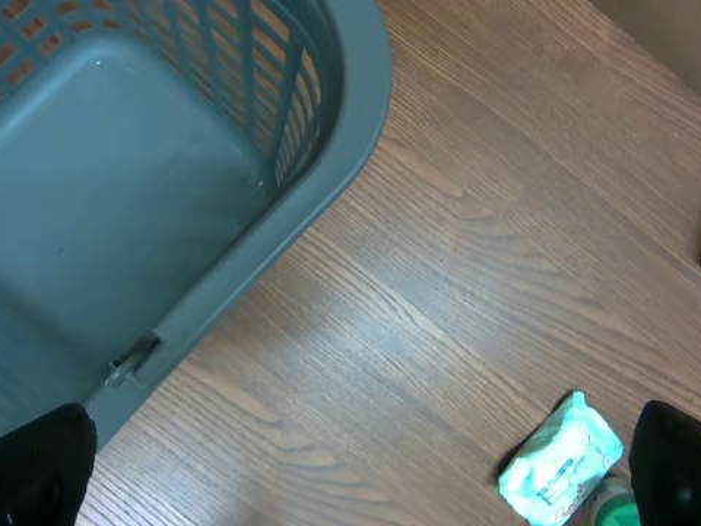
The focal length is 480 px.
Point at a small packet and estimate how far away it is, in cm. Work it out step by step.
Location: (564, 460)
Opposite edges: (532, 437), (591, 489)
Apparent span = √((591 − 532)² + (489 − 437)²) = 79 px
Actual span ≈ 7.2 cm
Depth = focal length × actual span ÷ apparent span = 480 × 7.2 ÷ 79 = 43.7 cm
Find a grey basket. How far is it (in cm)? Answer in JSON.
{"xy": [126, 138], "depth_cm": 43.6}
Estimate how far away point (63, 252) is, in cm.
42.4
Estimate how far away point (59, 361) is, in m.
0.417
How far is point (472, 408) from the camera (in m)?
0.467
